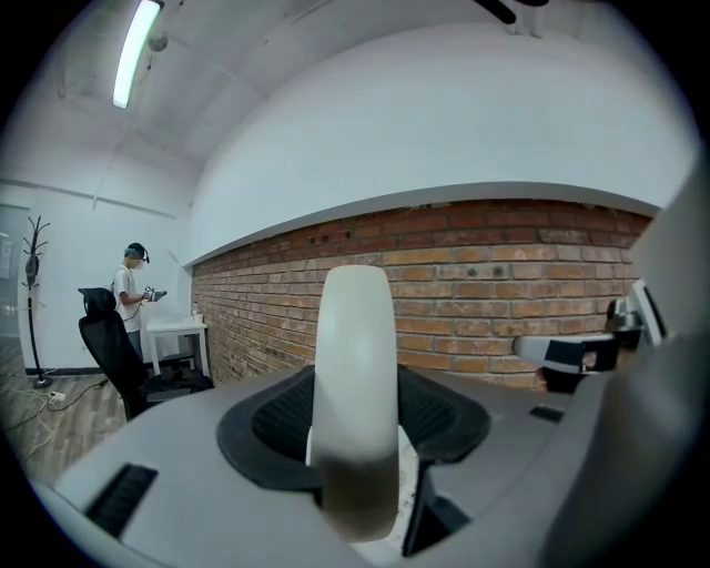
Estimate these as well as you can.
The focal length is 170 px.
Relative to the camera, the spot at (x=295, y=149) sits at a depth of 69 centimeters.
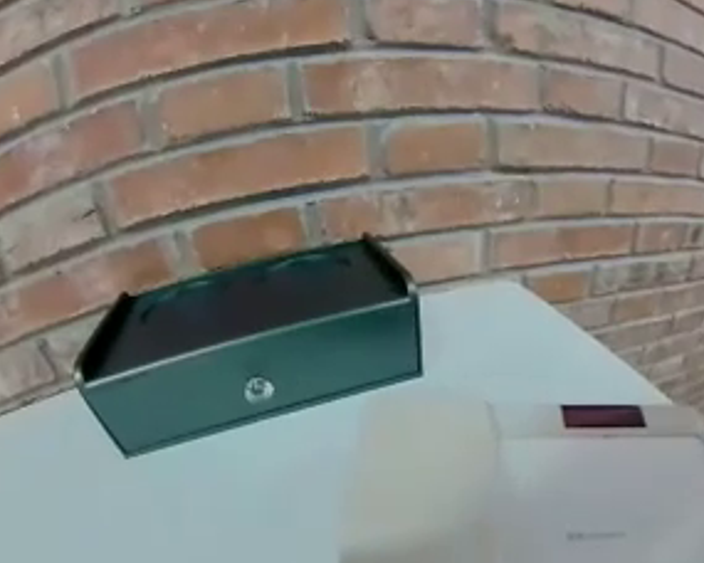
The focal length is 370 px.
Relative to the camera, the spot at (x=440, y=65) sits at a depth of 35 centimeters.
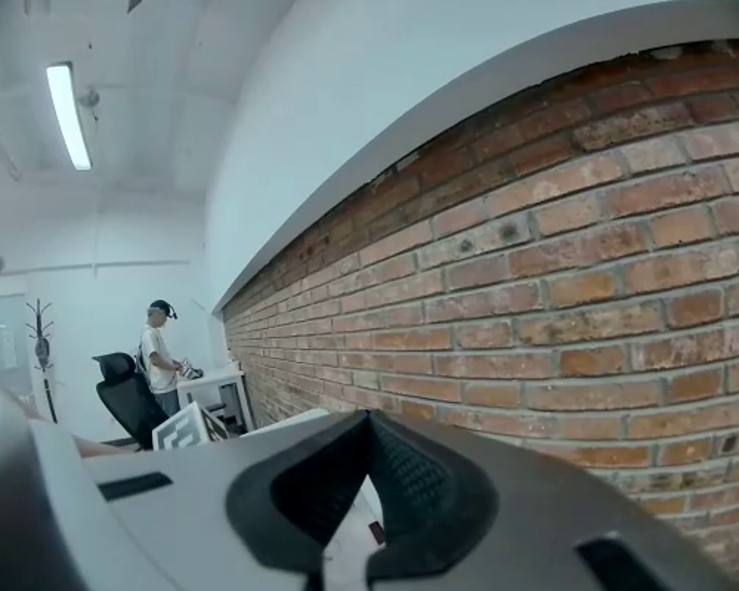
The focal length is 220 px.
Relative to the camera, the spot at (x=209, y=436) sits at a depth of 16 centimeters.
